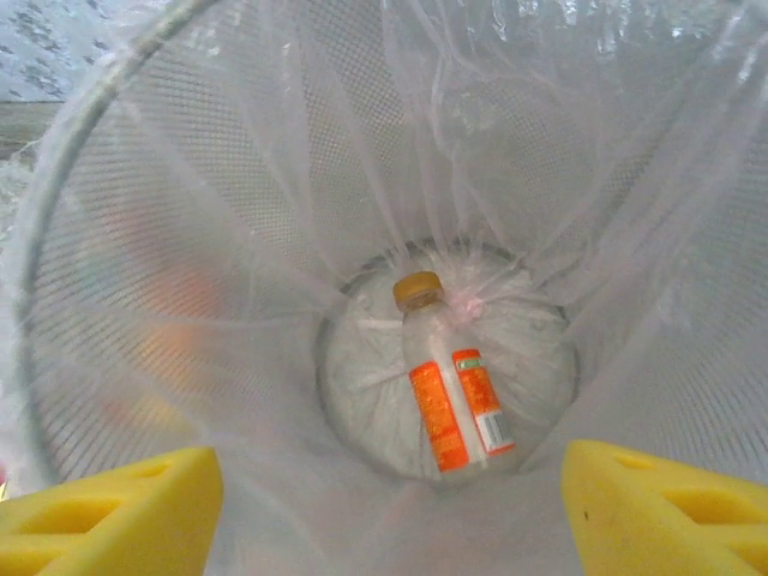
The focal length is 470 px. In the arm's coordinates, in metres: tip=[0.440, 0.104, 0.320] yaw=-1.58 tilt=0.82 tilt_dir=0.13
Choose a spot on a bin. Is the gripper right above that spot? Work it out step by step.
Bin: pixel (181, 276)
Spot straight below the gripper: (447, 466)
Error right in the picture ~ -0.105 m
Error up in the picture ~ 0.081 m
Picture right, in the arm's axes = (cos(yaw), sin(yaw)) = (cos(-1.58), sin(-1.58)) = (-0.009, -1.000)
Picture up, in the arm's axes = (-sin(yaw), cos(yaw)) = (1.000, -0.009)
Move = error right * picture right + error up * picture up = -0.105 * (-0.009, -1.000) + 0.081 * (1.000, -0.009) = (0.082, 0.104) m
New position = tip + move = (0.440, 0.104) + (0.082, 0.104) = (0.522, 0.208) m
Length of the move = sqrt(0.082**2 + 0.104**2) = 0.132 m
Lined up (within 0.02 m)? 0.132 >= 0.02, so no
